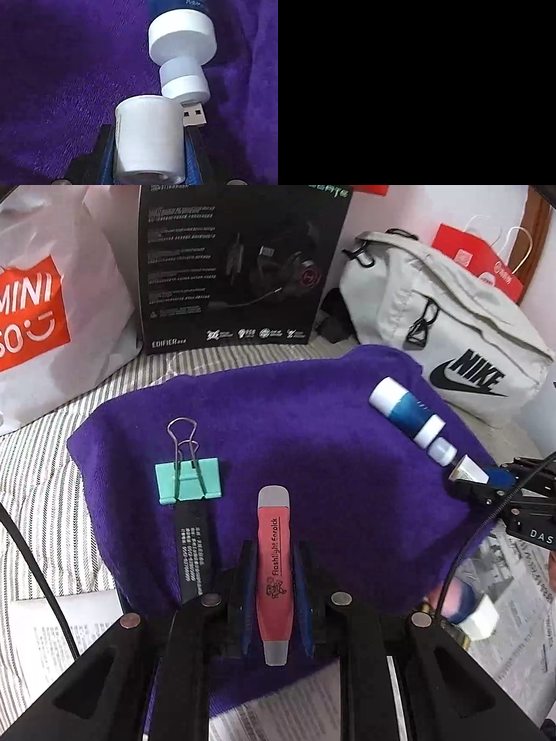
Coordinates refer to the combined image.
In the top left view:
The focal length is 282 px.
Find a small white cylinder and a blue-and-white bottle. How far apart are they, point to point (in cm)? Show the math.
Small white cylinder: pixel (149, 140), depth ≈ 10.1 cm
Blue-and-white bottle: pixel (181, 7), depth ≈ 14.2 cm
Difference across the image ≈ 5.9 cm
Depth difference = 14.2 − 10.1 = 4.1 cm
Total distance = √(difference across the image² + depth difference²) = √(5.9² + 4.1²) = 7.2 cm
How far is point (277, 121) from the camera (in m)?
0.11
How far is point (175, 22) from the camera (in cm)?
13.6
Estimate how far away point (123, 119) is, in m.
0.11
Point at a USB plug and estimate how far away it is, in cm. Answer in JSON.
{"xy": [195, 117], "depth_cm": 13.2}
